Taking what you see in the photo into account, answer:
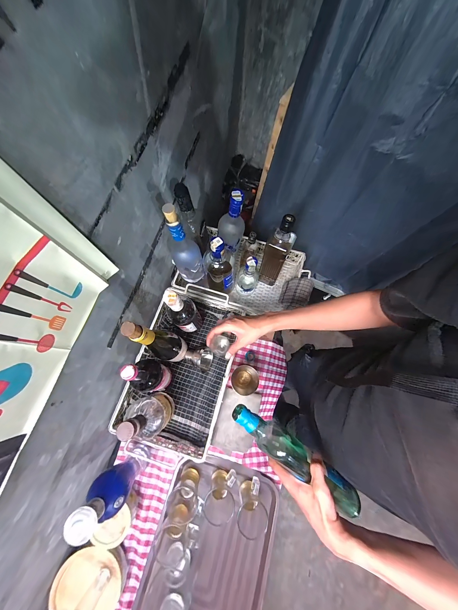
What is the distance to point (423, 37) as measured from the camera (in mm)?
319

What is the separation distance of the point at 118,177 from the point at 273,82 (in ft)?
2.787

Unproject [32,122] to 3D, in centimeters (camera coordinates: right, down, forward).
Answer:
(-19.5, -18.1, 20.7)

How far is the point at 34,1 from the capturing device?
0.185m

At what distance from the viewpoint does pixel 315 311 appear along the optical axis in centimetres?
46.2

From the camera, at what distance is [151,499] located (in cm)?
58.0

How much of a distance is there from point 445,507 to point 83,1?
641mm

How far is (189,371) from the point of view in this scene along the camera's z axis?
636 millimetres

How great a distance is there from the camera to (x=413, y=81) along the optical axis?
363 mm

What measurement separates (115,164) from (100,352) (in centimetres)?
34.2

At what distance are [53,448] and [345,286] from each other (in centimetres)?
98.7

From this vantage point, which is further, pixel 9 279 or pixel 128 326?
pixel 128 326

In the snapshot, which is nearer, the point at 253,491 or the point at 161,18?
the point at 161,18

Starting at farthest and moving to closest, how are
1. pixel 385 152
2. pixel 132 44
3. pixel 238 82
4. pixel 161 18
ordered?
1. pixel 238 82
2. pixel 385 152
3. pixel 161 18
4. pixel 132 44

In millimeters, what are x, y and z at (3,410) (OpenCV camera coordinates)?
(-279, 131, 259)

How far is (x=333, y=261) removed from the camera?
75.6cm

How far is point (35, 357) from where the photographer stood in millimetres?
281

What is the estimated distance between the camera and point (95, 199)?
30.9 centimetres

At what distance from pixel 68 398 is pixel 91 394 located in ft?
0.212

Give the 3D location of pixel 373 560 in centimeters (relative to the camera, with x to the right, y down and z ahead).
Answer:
(20.9, 37.0, 30.1)

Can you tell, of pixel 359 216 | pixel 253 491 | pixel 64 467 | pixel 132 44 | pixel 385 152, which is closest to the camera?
pixel 132 44

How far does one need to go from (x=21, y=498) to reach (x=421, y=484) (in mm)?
555

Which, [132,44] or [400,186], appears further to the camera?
[400,186]
